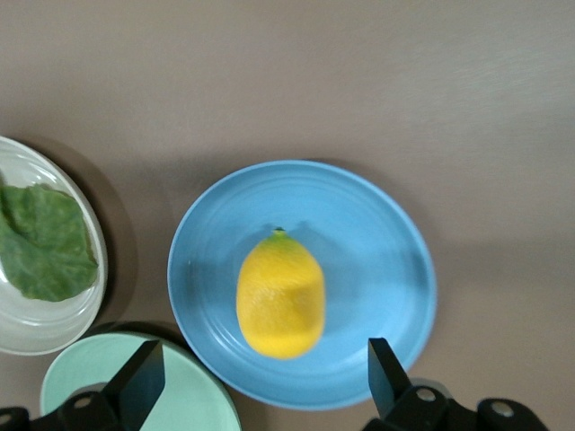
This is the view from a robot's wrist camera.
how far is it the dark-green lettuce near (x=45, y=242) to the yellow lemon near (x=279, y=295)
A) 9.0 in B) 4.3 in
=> A
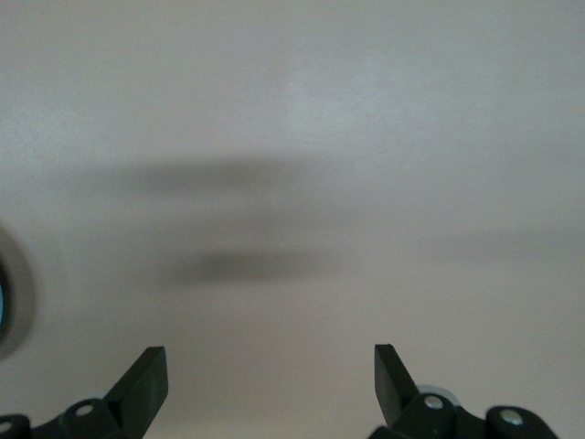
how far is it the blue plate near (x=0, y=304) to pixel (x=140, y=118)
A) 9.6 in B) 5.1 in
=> A
